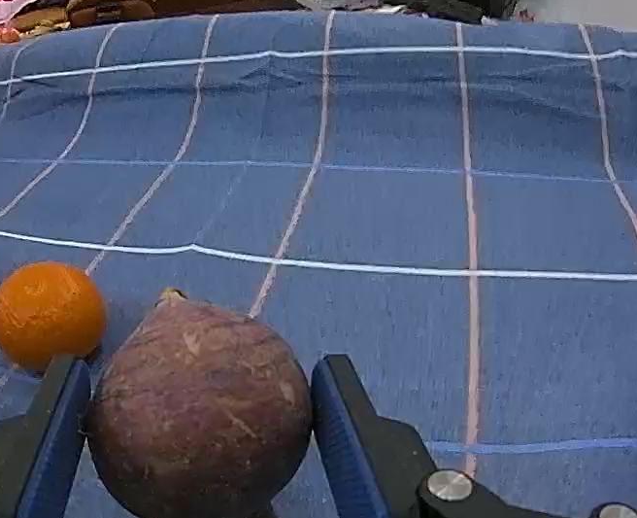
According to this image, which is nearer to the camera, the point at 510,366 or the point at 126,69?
the point at 510,366

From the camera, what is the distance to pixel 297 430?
0.356 ft

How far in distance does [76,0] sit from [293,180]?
124.25 inches

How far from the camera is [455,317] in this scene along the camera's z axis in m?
0.24

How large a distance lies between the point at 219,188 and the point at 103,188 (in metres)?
0.07

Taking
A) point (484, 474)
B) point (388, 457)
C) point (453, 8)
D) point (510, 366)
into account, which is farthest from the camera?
point (453, 8)

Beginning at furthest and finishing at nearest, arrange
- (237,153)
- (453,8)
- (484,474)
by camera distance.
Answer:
(453,8) → (237,153) → (484,474)

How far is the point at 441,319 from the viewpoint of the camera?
0.24 meters

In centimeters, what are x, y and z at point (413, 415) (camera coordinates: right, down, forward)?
(3.4, 5.3, 19.8)

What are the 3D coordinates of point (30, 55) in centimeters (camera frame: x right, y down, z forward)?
(-23.7, -17.0, 43.7)

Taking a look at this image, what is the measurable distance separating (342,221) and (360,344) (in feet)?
0.29

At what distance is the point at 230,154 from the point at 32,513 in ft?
1.01

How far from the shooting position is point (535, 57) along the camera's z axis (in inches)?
13.60

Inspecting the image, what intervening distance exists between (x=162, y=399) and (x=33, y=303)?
0.13 metres

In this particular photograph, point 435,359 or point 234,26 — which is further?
point 234,26

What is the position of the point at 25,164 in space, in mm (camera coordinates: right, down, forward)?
(-202, -65, 375)

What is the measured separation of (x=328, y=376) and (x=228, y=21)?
360 mm

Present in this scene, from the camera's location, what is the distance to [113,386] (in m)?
0.10

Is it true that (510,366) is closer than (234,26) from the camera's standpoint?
Yes

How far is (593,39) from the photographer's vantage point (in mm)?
348

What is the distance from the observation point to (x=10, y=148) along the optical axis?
39.8cm

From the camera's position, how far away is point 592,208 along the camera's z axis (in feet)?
0.96

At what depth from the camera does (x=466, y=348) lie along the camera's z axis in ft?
0.73
